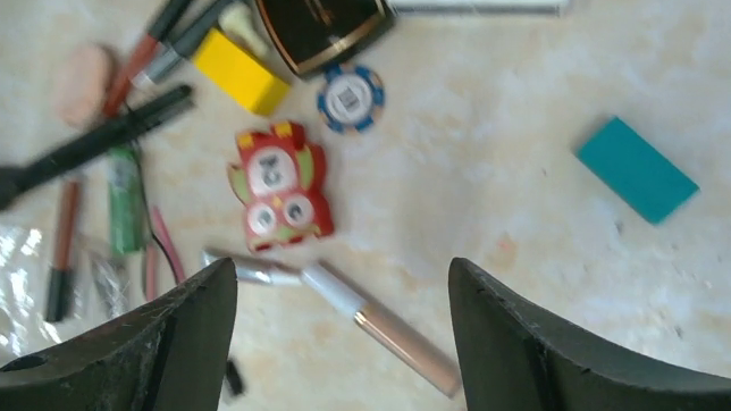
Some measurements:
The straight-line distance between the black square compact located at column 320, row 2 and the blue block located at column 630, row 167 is 17.9 cm.
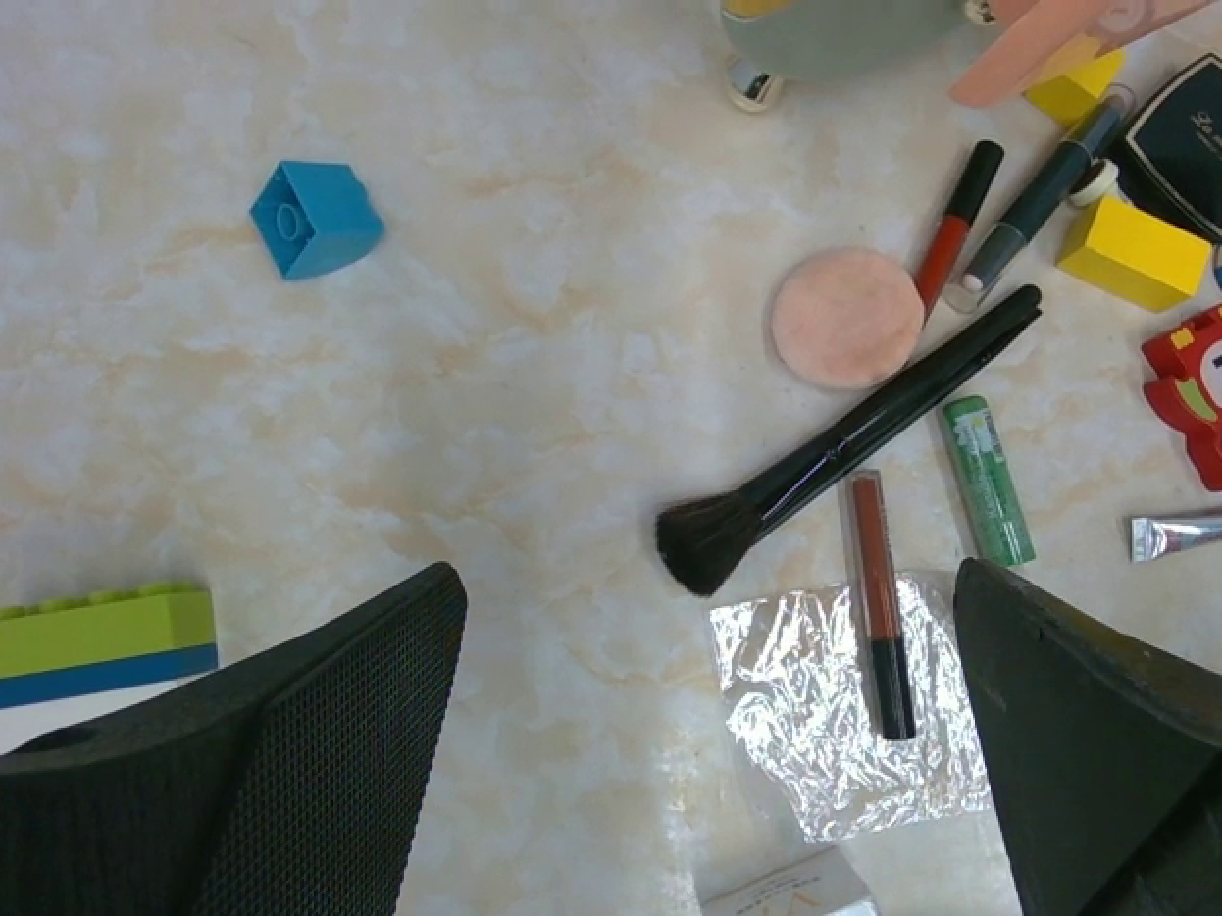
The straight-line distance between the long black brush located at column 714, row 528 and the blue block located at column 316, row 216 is 18.4 cm.
